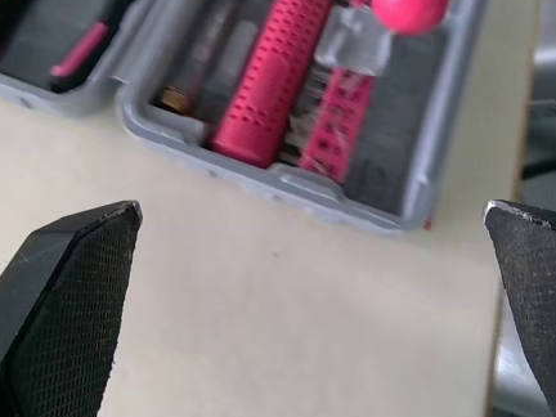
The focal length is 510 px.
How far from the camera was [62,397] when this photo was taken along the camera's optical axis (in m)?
0.068

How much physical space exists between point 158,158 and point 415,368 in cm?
12.4

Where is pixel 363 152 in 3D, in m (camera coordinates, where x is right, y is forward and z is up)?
(0.034, 0.202, 0.022)

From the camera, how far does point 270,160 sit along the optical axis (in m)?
0.187

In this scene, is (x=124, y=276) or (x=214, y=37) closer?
(x=124, y=276)

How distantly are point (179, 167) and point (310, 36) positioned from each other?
0.075 m

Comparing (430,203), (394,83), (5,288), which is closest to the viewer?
(5,288)

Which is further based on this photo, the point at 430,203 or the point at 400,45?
the point at 400,45

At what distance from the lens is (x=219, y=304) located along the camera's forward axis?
0.185m

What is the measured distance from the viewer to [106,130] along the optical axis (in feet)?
0.651

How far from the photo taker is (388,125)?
0.207 meters

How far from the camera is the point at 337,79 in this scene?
0.196m

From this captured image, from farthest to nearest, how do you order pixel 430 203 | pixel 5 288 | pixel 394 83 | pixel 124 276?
1. pixel 394 83
2. pixel 430 203
3. pixel 124 276
4. pixel 5 288

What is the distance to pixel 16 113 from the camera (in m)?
0.196

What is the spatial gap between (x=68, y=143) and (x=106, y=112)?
0.062ft

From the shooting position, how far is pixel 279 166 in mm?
181

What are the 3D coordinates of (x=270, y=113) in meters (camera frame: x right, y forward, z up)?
(-0.003, 0.189, 0.036)

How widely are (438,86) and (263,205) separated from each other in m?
0.086

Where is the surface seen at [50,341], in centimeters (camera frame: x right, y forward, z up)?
(-2.9, 6.4, -1.7)

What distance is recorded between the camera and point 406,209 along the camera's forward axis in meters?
0.184

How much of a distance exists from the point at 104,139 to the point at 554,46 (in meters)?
0.347

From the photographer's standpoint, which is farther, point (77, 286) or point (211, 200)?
point (211, 200)
